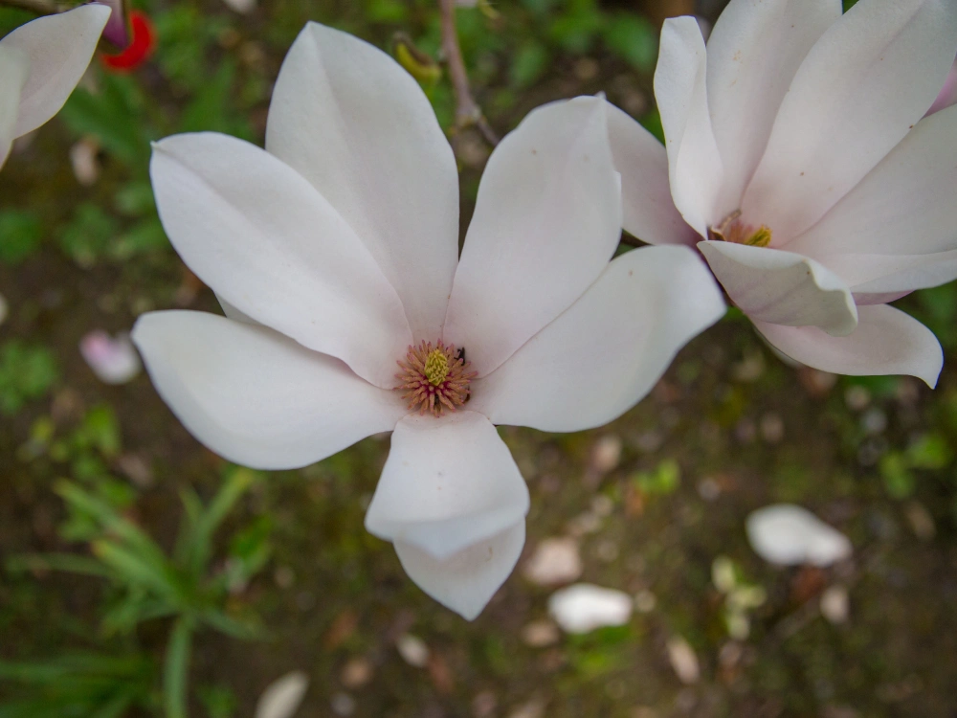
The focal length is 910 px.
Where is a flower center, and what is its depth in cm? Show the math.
Location: (434, 377)
Endpoints: (399, 368), (468, 386)
Span in the image = √((468 - 399)² + (386 - 368)²) = 71 px
True span ≈ 2.0 cm
Distance = focal length × true span / span in the image = 910 × 2.0 / 71 = 25.6 cm
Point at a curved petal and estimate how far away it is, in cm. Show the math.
Location: (372, 160)
Endpoints: (306, 25), (444, 318)
Span in the image = √((444 - 306)² + (318 - 25)²) = 324 px
True span ≈ 7.9 cm
Distance = focal length × true span / span in the image = 910 × 7.9 / 324 = 22.2 cm
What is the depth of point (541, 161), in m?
0.208
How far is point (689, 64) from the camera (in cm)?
20.9
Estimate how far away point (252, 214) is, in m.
0.215
